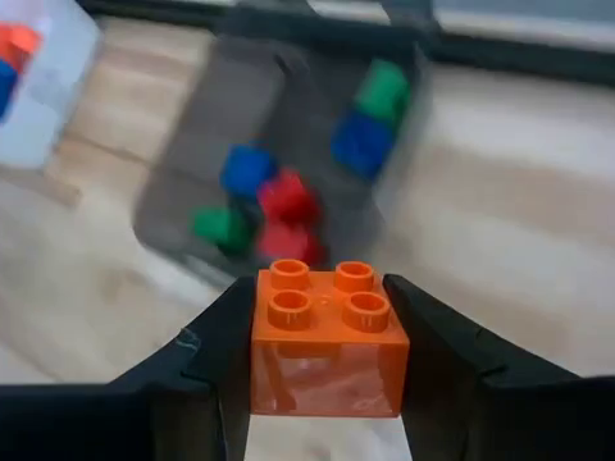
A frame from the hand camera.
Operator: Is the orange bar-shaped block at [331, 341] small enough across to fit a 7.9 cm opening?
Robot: yes
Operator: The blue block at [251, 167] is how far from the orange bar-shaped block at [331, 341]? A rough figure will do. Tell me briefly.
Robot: Around 22 cm.
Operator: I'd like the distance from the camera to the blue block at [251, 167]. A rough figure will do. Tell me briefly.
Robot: The depth is 29 cm.
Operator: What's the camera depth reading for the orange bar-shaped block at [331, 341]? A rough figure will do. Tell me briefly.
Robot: 8 cm from the camera.
